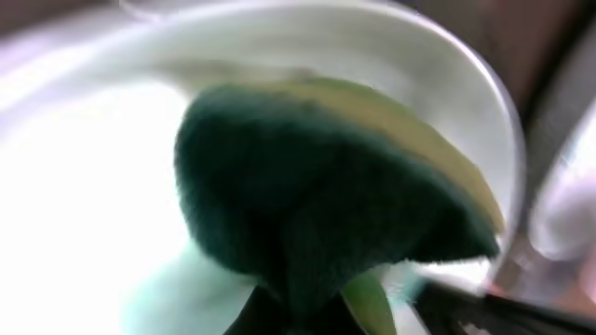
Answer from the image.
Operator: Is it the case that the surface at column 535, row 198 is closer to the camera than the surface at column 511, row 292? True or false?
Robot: True
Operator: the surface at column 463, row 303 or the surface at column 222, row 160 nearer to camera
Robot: I'd say the surface at column 222, row 160.
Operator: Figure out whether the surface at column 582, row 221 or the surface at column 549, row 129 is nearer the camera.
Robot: The surface at column 549, row 129 is the nearer one.
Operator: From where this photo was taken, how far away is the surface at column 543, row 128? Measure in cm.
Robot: Approximately 14.5 cm.
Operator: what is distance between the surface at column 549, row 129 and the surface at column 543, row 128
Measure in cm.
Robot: Estimated: 0.6 cm.
